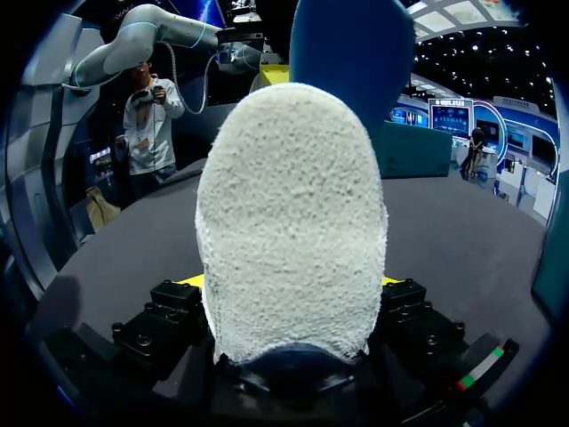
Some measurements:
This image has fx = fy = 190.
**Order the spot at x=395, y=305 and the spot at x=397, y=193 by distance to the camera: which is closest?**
The spot at x=395, y=305, it seems.

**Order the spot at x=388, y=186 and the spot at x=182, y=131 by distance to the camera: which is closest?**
The spot at x=388, y=186, it seems.

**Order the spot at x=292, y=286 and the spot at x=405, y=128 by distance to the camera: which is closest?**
The spot at x=292, y=286, it seems.

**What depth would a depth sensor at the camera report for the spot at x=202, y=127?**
Approximately 224.5 centimetres.

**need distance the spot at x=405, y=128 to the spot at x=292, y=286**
It's about 47.2 centimetres.

